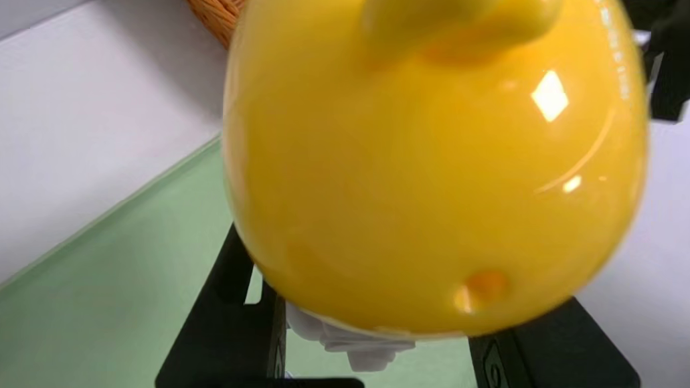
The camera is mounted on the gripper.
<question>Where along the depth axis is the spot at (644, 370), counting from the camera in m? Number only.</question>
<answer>0.353</answer>
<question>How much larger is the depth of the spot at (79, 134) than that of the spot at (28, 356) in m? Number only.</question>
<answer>0.052</answer>
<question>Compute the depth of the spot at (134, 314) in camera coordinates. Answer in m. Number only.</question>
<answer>0.271</answer>
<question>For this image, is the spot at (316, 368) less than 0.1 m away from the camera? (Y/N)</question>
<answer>N</answer>
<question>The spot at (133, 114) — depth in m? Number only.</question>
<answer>0.315</answer>
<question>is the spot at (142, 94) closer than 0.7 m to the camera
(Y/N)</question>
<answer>Y</answer>
